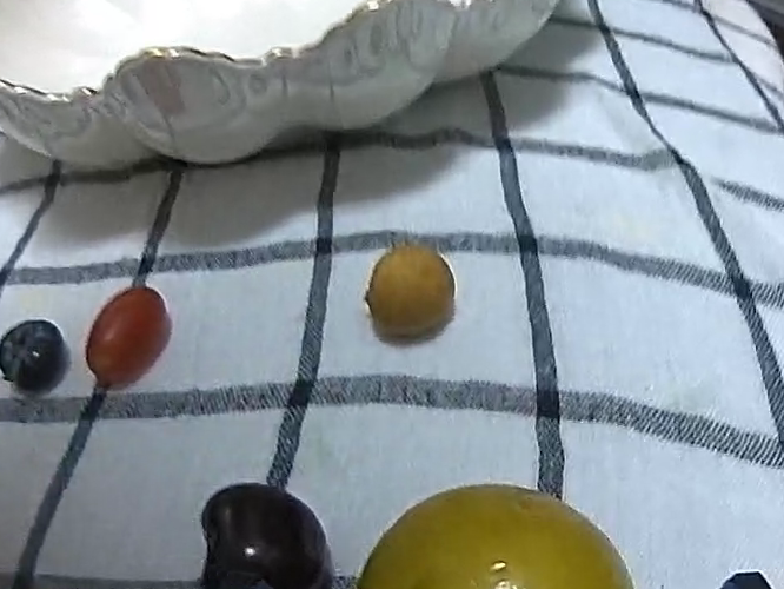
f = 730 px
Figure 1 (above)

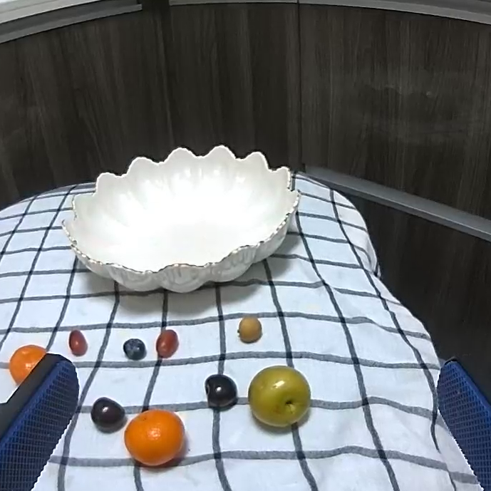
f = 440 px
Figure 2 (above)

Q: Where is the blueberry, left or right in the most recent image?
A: left
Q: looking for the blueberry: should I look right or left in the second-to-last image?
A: left
